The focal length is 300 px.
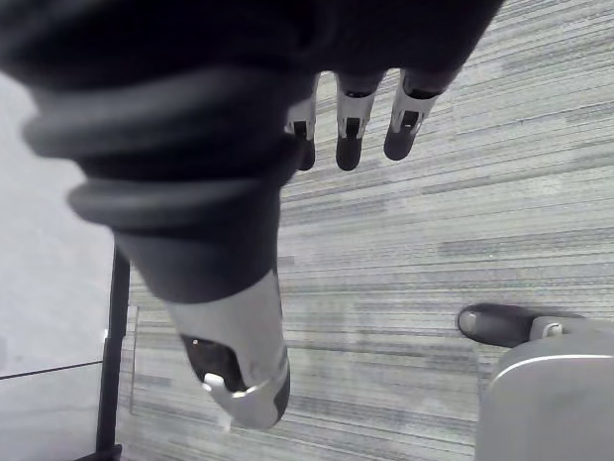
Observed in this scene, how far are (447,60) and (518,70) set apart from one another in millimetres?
730

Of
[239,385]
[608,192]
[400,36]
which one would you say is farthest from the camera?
[608,192]

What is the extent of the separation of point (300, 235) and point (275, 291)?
684mm

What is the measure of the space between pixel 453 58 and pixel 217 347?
83 millimetres

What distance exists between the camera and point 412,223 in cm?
64.1

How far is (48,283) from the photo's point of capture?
2.642 feet

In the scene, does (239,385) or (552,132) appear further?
(552,132)

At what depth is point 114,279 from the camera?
989mm

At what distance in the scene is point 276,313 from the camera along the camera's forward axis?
0.08m

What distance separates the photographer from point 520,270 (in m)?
0.55

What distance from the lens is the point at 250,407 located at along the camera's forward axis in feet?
0.28

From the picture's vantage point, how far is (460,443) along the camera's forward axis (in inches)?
20.96

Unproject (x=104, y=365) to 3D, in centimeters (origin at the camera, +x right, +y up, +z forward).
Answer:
(-63.3, -42.2, 90.9)

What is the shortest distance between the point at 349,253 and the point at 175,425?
27.28 inches

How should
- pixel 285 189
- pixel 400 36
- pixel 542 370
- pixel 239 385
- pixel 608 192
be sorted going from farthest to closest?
pixel 285 189 > pixel 608 192 > pixel 542 370 > pixel 239 385 > pixel 400 36

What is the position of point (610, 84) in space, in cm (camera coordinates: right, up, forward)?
(54.7, 26.3, 53.8)

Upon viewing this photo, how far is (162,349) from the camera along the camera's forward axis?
2.990 ft

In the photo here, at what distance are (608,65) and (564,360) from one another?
651mm

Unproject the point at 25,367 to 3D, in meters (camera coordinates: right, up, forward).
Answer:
(-0.719, -0.349, 0.728)

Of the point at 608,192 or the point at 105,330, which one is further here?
the point at 105,330

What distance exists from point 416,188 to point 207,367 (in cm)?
64.6

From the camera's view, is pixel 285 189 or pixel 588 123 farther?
pixel 285 189

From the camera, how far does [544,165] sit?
0.56m
